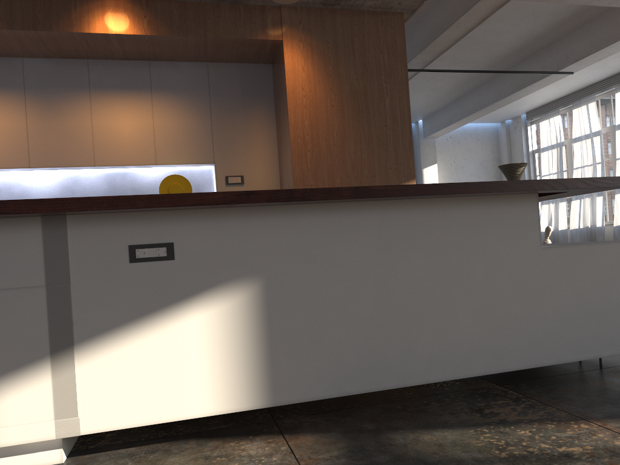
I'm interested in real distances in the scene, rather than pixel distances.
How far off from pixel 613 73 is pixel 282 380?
11686mm

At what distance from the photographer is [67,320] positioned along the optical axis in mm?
1945

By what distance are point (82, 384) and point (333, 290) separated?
39.6 inches

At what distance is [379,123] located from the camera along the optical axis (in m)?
4.55

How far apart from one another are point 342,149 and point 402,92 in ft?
2.47

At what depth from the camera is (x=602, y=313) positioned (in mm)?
2576

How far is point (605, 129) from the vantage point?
12080 mm

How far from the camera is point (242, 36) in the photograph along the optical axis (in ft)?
14.0

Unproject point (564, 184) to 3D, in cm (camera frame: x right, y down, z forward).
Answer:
(104, -27, 240)

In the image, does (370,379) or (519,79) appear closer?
(370,379)

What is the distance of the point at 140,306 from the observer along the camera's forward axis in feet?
6.61

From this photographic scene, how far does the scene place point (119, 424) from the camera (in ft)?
6.51

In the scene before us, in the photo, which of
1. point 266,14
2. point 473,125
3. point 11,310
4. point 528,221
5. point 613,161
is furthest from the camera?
point 473,125

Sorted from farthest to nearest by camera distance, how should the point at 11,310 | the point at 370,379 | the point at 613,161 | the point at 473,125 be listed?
the point at 473,125 → the point at 613,161 → the point at 370,379 → the point at 11,310

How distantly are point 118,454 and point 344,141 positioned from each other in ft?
10.1

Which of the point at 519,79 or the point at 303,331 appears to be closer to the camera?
the point at 303,331

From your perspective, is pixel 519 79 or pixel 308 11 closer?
pixel 308 11

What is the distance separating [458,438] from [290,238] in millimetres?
990

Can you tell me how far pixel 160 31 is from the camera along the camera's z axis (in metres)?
4.10

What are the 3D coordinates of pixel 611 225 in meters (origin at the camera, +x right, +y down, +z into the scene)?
(6.21, -0.42, 11.97)

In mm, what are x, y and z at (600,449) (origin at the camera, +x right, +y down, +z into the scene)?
(879, 674, 1760)

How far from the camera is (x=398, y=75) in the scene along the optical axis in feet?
15.1

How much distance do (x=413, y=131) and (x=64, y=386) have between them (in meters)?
13.7
